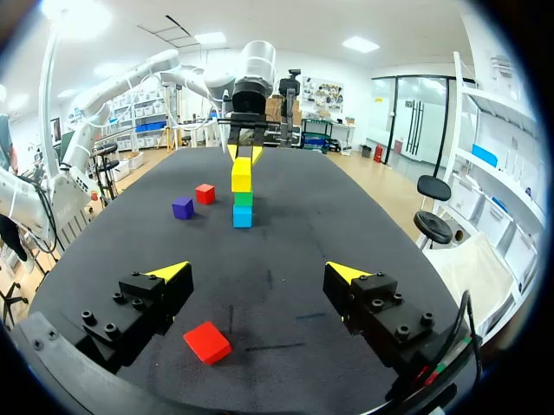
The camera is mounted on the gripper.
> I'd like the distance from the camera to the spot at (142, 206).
roughly 321 mm
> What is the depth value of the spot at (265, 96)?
roughly 309 mm
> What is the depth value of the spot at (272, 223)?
roughly 324 mm
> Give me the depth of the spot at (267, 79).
roughly 350 mm
